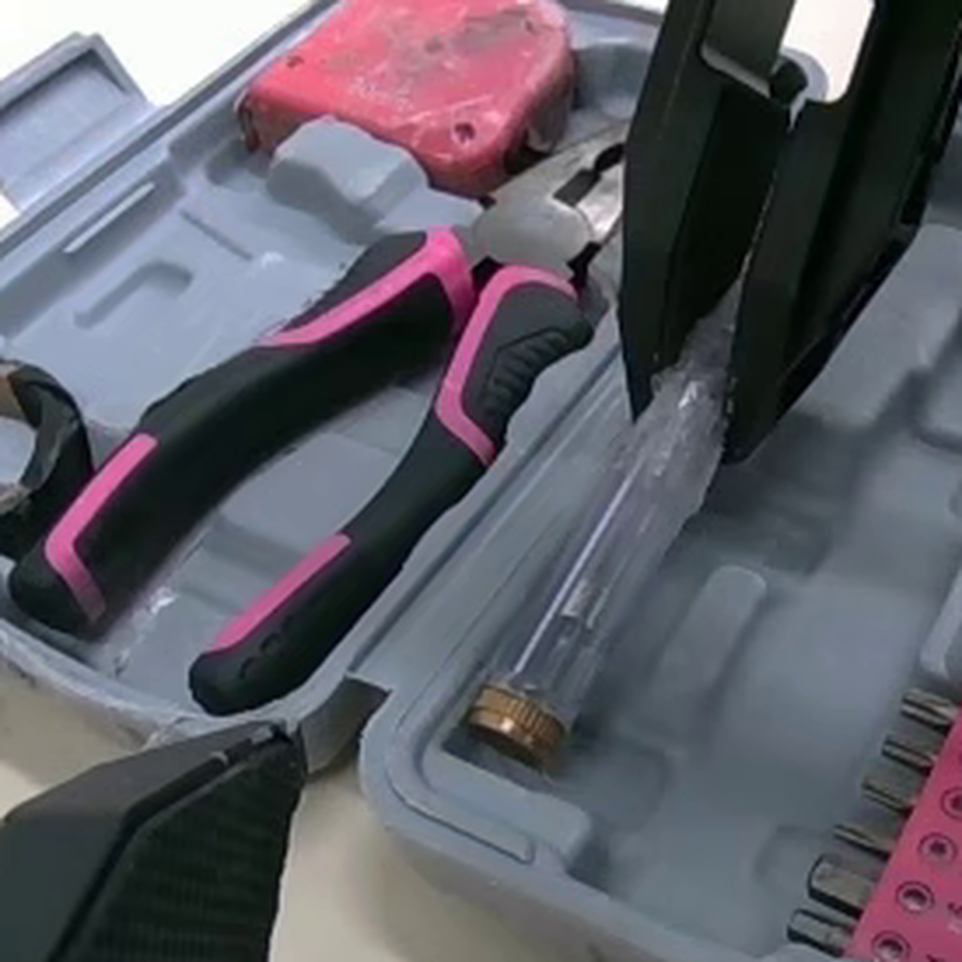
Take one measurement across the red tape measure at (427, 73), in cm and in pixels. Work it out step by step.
Real span ≈ 5.8 cm
Opposite edges: (297, 42), (569, 107)
Span in pixels = √((569 − 297)² + (107 − 42)²) = 280 px
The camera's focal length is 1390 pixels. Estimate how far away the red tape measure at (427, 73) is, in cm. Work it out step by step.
Depth = focal length × real span / span in pixels = 1390 × 5.8 / 280 = 28.8 cm
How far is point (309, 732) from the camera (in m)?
0.185
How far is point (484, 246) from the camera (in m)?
0.250
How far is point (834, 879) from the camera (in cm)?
17.2
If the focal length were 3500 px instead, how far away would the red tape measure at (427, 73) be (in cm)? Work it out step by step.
Depth = focal length × real span / span in pixels = 3500 × 5.8 / 280 = 72.5 cm
